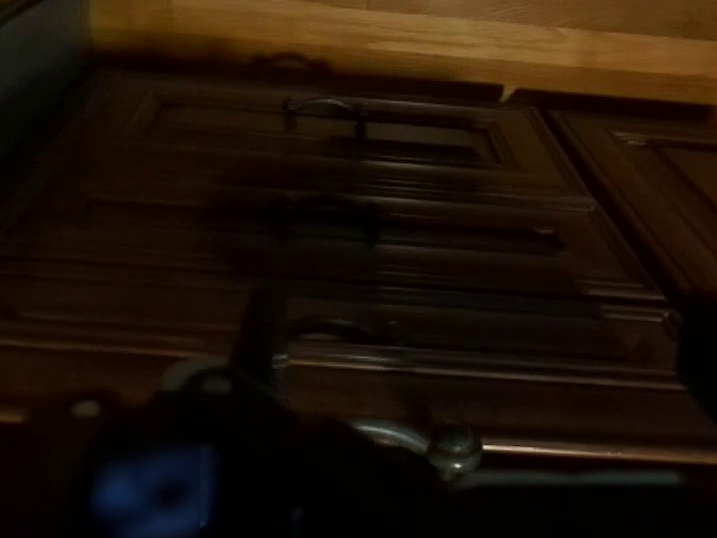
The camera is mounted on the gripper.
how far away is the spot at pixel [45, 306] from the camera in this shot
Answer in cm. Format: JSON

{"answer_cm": 46.9}

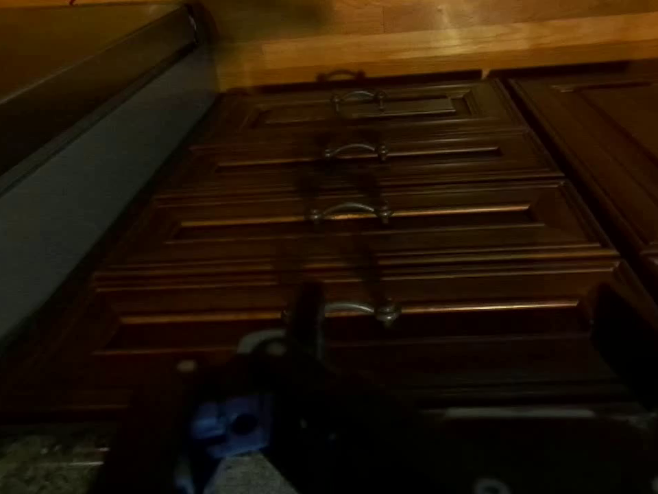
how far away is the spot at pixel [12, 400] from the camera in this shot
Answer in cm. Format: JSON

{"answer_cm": 39.2}

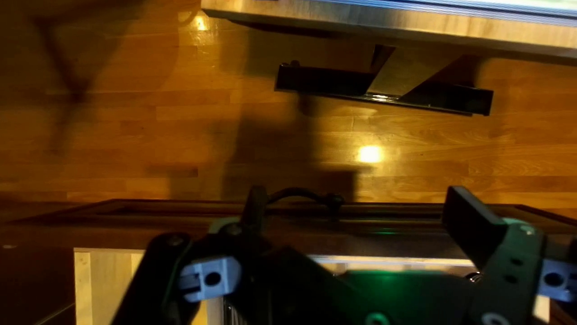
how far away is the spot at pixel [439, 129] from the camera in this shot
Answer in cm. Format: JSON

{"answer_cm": 107.2}

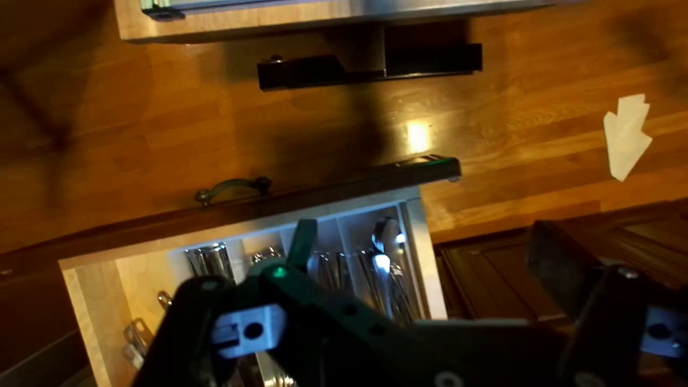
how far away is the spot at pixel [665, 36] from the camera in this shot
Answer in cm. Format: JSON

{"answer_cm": 111.6}

